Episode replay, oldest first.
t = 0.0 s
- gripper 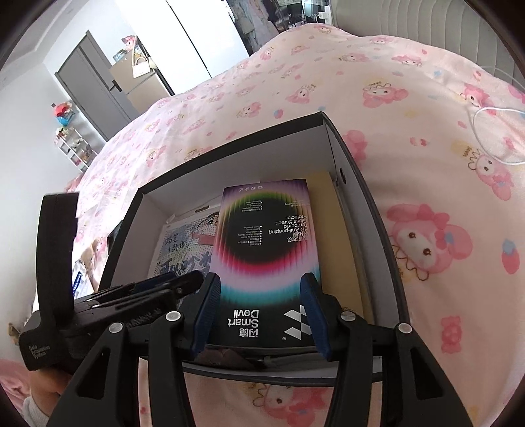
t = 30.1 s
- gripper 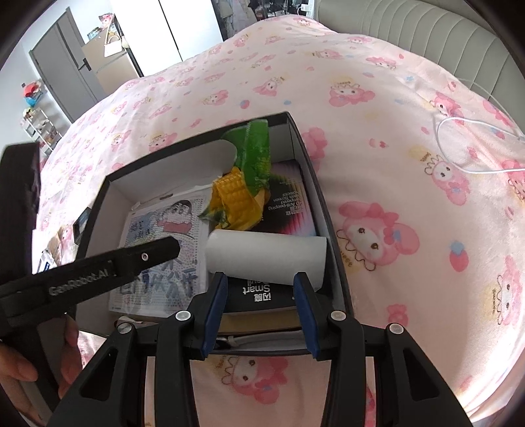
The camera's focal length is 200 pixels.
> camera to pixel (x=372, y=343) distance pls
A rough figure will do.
About 6 centimetres.
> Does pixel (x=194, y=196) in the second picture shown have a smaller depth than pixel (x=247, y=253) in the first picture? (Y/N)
N.
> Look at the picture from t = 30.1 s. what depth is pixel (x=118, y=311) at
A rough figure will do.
About 21 centimetres.
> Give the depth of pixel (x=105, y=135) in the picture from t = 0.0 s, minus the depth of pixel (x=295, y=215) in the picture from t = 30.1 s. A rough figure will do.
192 centimetres.
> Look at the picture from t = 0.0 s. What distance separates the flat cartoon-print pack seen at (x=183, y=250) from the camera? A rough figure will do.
About 26 centimetres.
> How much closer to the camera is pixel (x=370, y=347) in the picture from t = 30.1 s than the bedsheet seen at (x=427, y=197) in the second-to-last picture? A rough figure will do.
8 centimetres.
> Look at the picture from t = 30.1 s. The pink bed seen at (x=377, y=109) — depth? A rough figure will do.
About 25 centimetres.
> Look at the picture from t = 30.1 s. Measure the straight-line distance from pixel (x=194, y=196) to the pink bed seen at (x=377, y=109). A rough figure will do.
About 32 centimetres.
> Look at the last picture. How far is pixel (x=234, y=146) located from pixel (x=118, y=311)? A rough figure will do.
About 27 centimetres.
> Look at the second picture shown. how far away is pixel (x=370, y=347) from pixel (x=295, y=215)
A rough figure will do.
About 17 centimetres.
